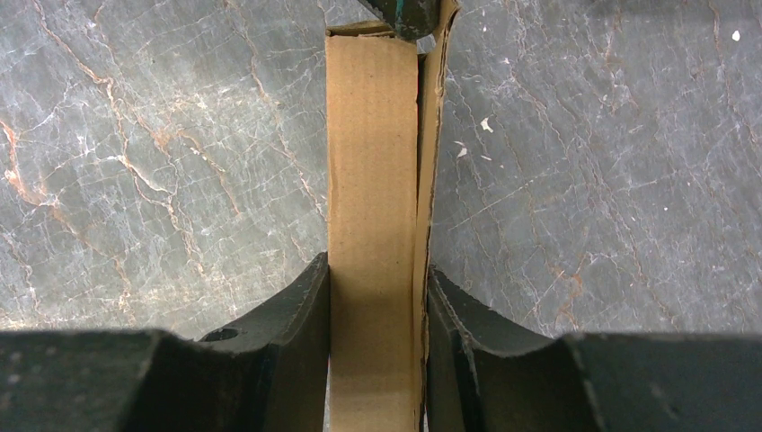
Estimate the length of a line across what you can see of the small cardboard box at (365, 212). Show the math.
True span ≈ 3.4 cm
Opposite edges: (329, 209), (431, 219)
Apparent span = √((431 − 329)² + (219 − 209)²) = 102 px
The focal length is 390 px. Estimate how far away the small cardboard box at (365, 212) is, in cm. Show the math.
Depth = focal length × true span ÷ apparent span = 390 × 3.4 ÷ 102 = 13.0 cm
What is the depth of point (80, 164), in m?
0.243
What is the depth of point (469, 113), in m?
0.268
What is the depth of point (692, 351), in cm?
3.2
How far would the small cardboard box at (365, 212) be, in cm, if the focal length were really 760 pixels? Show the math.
Depth = focal length × true span ÷ apparent span = 760 × 3.4 ÷ 102 = 25.3 cm
